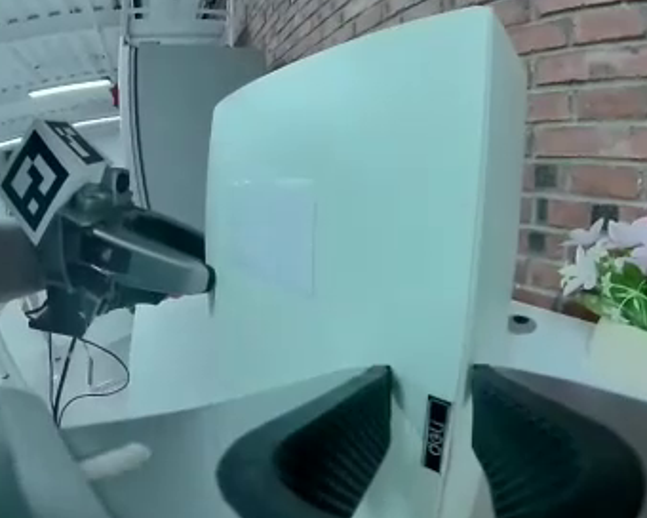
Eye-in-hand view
**What distance separates point x=276, y=199 from the small dark tag @ x=434, y=435 (cm)?**
Roughly 12.9 centimetres in a straight line.

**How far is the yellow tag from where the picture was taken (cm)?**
I don't see any yellow tag in this image.

